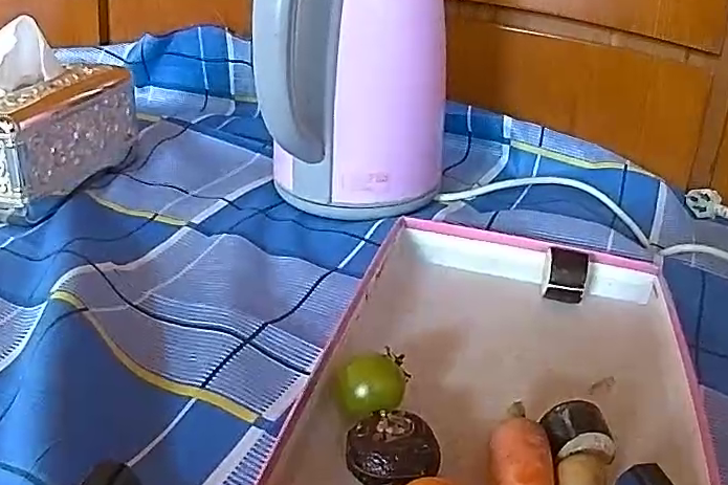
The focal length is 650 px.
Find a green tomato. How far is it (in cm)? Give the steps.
Location: (372, 381)
Edge pixels: (334, 392), (408, 374)
Size in pixels = √((408 − 334)² + (392 − 374)²) = 76 px
True size ≈ 3.5 cm
Distance = focal length × true size ÷ size in pixels = 650 × 3.5 ÷ 76 = 29.9 cm
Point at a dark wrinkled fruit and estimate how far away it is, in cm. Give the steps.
Location: (390, 447)
Edge pixels: (347, 468), (432, 431)
Size in pixels = √((432 − 347)² + (468 − 431)²) = 93 px
True size ≈ 3.9 cm
Distance = focal length × true size ÷ size in pixels = 650 × 3.9 ÷ 93 = 27.3 cm
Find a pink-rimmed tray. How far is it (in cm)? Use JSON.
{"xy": [454, 296], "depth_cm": 40.9}
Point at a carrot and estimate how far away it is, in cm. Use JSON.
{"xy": [517, 453], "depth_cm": 25.5}
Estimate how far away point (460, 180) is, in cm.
57.7
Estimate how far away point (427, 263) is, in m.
0.441
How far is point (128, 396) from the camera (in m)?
0.303
